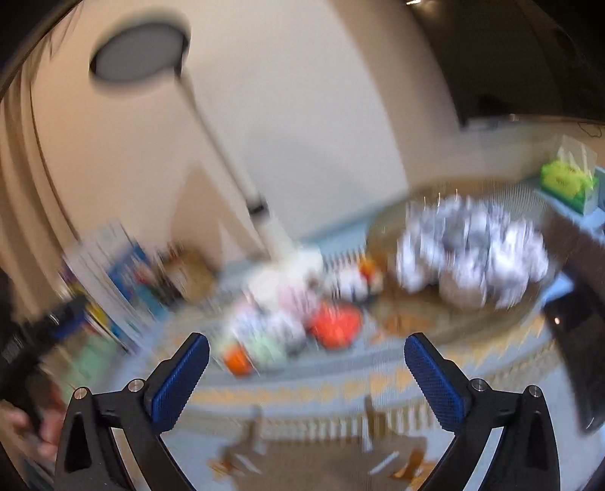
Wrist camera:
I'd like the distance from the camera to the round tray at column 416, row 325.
231 millimeters
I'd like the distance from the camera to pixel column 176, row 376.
73 millimeters
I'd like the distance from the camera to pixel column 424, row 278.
222 millimeters
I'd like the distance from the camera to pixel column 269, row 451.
178 millimeters
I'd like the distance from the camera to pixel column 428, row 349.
88 millimeters
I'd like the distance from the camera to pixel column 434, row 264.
209 millimeters
